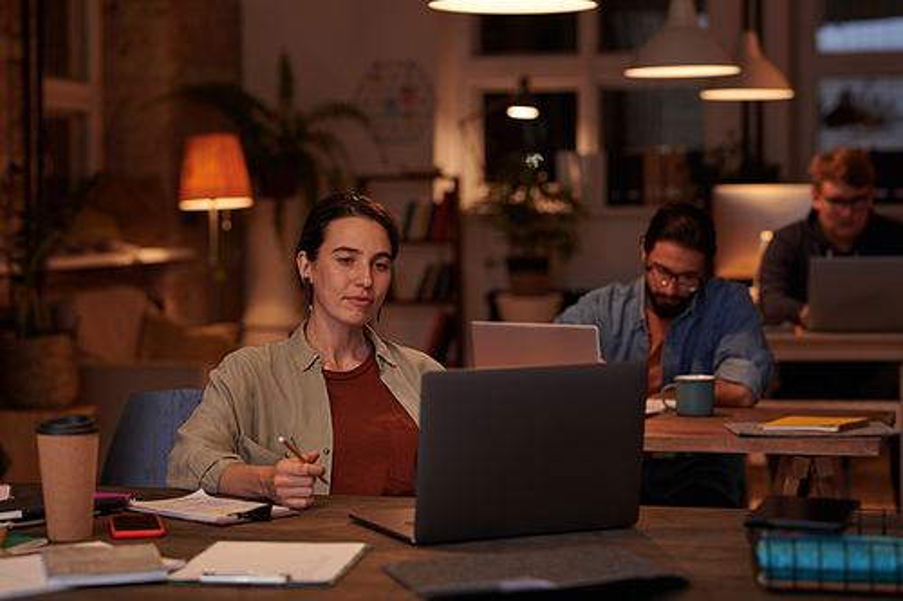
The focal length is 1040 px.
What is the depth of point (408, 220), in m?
6.574
